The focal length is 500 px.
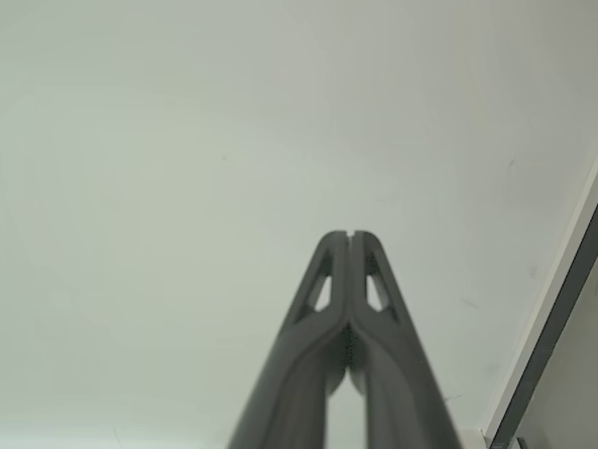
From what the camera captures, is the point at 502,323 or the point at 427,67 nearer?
the point at 427,67

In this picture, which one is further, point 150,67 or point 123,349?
point 123,349

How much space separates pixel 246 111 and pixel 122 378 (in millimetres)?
579

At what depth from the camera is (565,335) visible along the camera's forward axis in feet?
2.798

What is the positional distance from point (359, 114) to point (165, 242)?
35.2 cm

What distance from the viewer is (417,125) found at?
0.656 m

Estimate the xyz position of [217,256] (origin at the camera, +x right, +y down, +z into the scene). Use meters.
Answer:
(-0.127, 0.050, 0.792)

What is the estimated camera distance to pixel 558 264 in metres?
0.774

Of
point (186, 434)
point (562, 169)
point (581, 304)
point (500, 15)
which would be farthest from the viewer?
point (186, 434)

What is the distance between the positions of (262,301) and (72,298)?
303 millimetres

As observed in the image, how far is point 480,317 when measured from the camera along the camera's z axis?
854mm

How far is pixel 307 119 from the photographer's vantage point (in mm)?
658

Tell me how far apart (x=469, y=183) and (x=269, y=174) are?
0.949ft

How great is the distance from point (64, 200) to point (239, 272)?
271mm

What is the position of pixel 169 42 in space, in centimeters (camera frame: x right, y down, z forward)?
(-15.4, -21.8, 60.9)

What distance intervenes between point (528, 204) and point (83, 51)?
2.094 feet

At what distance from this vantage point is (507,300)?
830 mm

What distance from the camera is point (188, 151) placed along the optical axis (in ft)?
2.266

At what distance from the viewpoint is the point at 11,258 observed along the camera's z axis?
2.608 feet

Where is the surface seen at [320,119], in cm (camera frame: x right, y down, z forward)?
(2.7, -13.9, 65.7)

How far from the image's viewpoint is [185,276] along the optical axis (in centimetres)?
81.7

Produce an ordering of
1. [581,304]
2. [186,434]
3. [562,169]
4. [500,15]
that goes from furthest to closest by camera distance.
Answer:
[186,434], [581,304], [562,169], [500,15]
